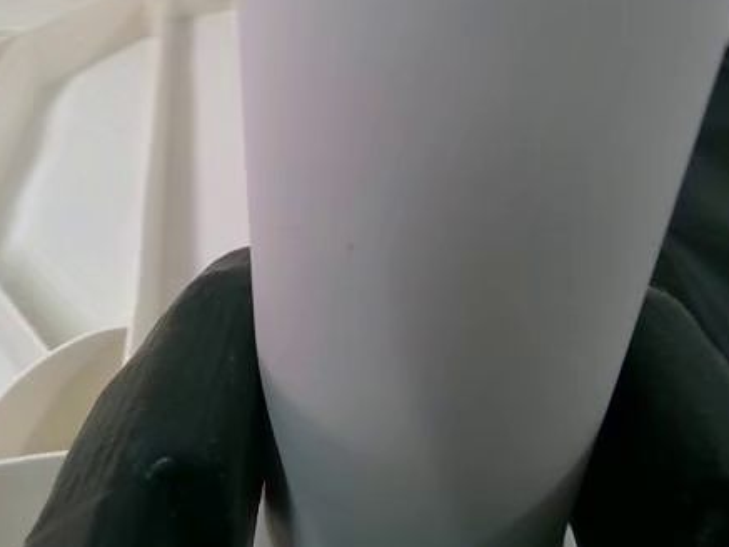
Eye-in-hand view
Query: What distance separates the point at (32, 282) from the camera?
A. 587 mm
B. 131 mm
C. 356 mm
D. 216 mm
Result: D. 216 mm
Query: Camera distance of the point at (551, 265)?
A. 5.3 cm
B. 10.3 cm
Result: A. 5.3 cm
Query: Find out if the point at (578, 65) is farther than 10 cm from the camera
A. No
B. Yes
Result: A. No
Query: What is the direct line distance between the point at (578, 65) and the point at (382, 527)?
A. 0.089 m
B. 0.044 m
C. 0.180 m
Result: B. 0.044 m
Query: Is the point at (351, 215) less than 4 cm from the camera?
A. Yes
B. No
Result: B. No
